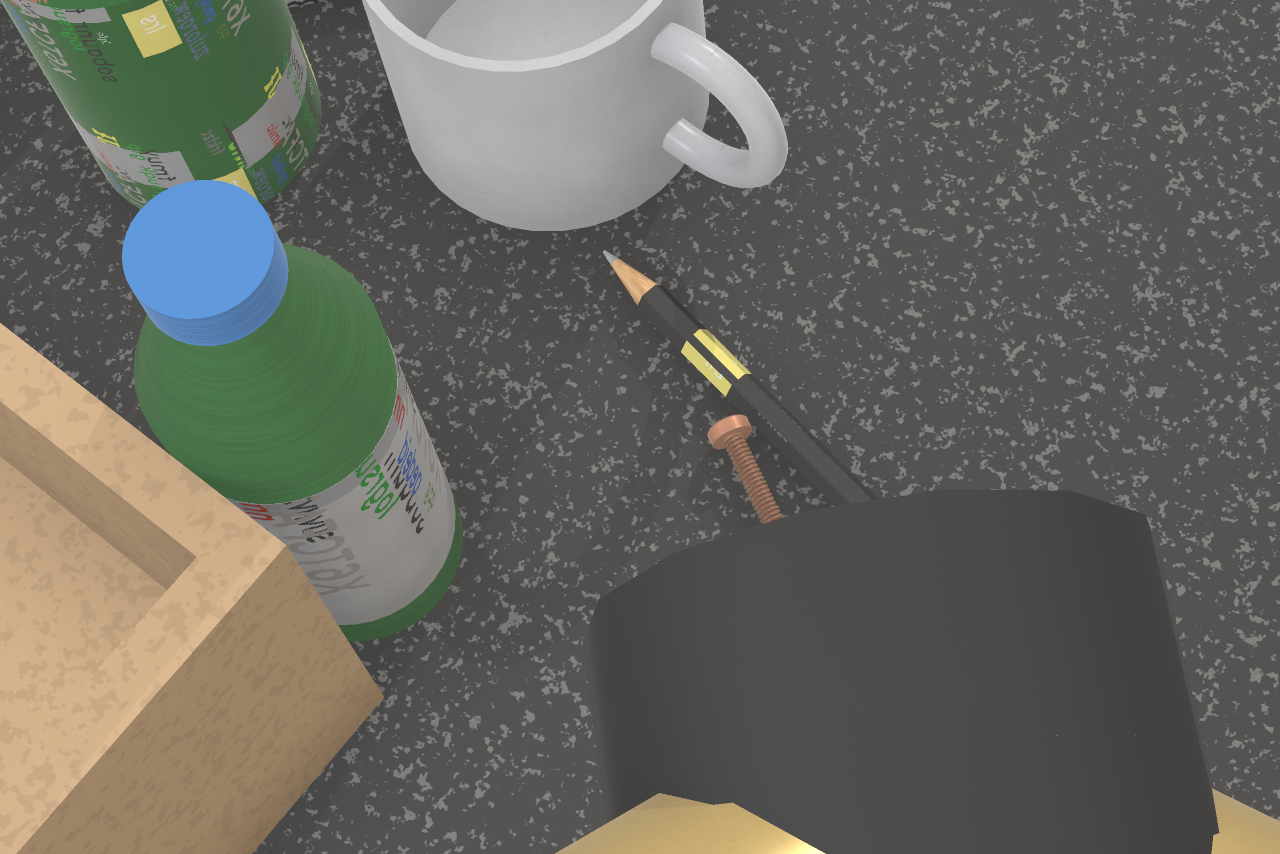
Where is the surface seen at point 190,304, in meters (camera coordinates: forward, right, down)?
(0.454, -0.086, -0.024)

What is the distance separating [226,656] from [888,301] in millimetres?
220

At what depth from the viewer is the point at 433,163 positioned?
0.641 metres

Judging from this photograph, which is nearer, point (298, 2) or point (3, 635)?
point (3, 635)

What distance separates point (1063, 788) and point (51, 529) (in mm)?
346

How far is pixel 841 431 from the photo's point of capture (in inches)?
24.51

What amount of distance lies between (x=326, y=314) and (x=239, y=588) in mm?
60

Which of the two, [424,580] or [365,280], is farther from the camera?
[365,280]

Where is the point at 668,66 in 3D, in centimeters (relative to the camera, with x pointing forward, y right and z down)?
(60.3, 0.7, -9.2)

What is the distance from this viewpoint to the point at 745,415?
621 millimetres

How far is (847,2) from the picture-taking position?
2.201ft

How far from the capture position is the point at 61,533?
624 millimetres

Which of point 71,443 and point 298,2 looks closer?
point 71,443

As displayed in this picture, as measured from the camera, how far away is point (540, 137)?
0.601 meters

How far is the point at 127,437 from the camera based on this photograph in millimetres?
505

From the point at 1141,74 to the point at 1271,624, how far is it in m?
0.161

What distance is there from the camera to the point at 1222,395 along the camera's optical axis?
2.030 feet
